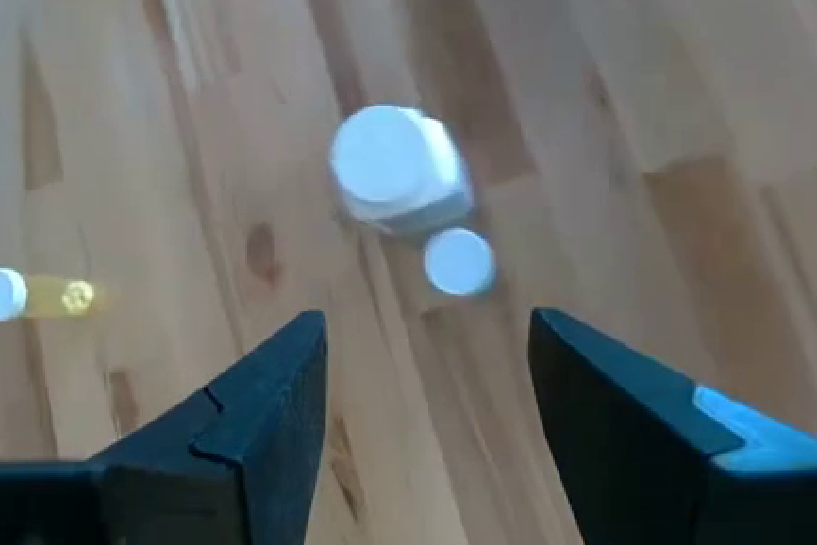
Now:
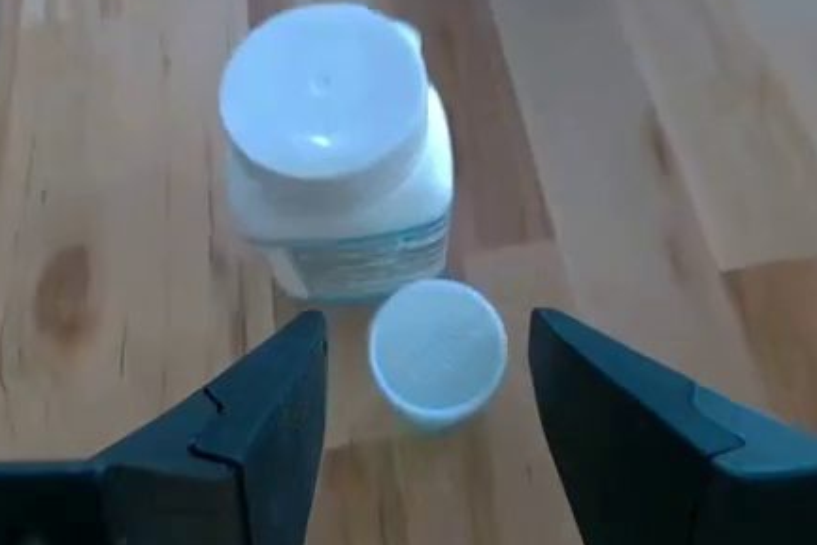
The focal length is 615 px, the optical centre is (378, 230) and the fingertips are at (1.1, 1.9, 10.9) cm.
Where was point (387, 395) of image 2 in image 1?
[441, 289]
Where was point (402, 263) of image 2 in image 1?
[442, 212]
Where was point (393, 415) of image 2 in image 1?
[448, 297]
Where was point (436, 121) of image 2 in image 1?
[441, 147]
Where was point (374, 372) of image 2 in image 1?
[431, 279]
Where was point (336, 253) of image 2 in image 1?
[404, 217]
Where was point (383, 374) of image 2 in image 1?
[436, 280]
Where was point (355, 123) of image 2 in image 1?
[396, 174]
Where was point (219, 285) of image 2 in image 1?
[347, 234]
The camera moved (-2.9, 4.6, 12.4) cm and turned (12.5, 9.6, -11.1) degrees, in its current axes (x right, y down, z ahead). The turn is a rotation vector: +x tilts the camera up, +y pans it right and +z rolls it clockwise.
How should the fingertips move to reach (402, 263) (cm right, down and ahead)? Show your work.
Same point in image 1: (442, 212)
Lens distortion: small
With the camera's turn undone = (442, 212) rotated by (-12.5, -9.6, 11.1) degrees = (328, 350)
Shift in y = 350 - 263 = 87 px
Pixels from centre = 350 - 230 = 120 px
Depth = (focal length * move down - pixels from centre * move ahead) / shift = (615 * 4.6 - 120 * 12.4) / 87 = (2829 - 1488) / 87 = 1341 / 87 = 15.4 cm
Right of the camera = (x - centre x) * depth / focal length = (402 - 378) * 15.4 / 615 = 0.6 cm
Down from the camera = (y - centre y) * depth / focal length = (263 - 230) * 15.4 / 615 = 0.8 cm
From the fingertips = (right, down, depth) - fingertips = (0.6, 0.8, 15.4) - (1.1, 1.9, 10.9) = (-0.5, -1.1, 4.5) cm
Would the fingertips close on that exact spot? no
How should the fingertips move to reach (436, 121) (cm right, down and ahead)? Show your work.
Same point in image 1: (441, 147)
Lens distortion: small
With the camera's turn undone = (441, 147) rotated by (-12.5, -9.6, 11.1) degrees = (340, 285)
Shift in y = 285 - 121 = 164 px
Pixels from centre = 285 - 230 = 55 px
Depth = (focal length * move down - pixels from centre * move ahead) / shift = (615 * 4.6 - 55 * 12.4) / 164 = (2829 - 682) / 164 = 2147 / 164 = 13.1 cm
Right of the camera = (x - centre x) * depth / focal length = (436 - 378) * 13.1 / 615 = 1.2 cm
Down from the camera = (y - centre y) * depth / focal length = (121 - 230) * 13.1 / 615 = -2.3 cm
From the fingertips = (right, down, depth) - fingertips = (1.2, -2.3, 13.1) - (1.1, 1.9, 10.9) = (0.1, -4.2, 2.2) cm
Would the fingertips close on that exact spot? no
